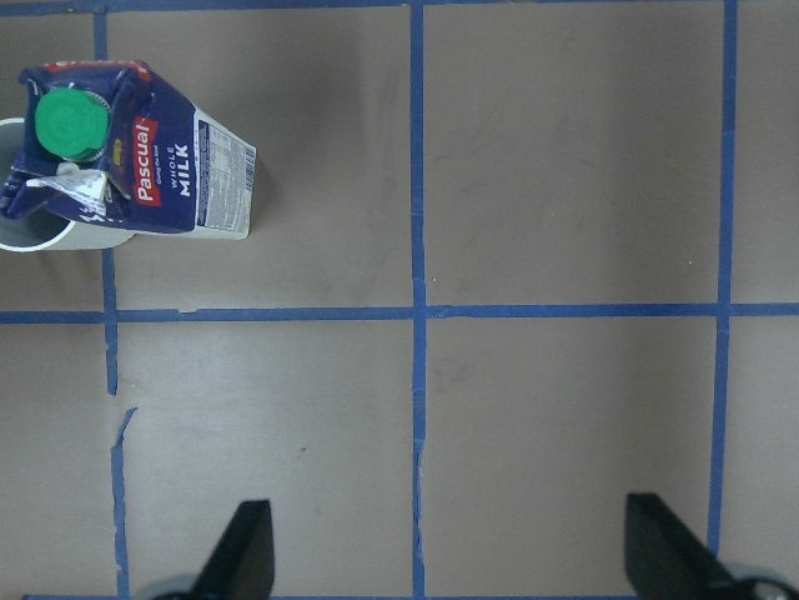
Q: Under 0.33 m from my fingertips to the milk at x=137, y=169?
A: Yes.
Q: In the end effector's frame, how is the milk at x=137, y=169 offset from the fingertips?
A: 0.142 m to the left; 0.111 m up; 0.133 m forward.
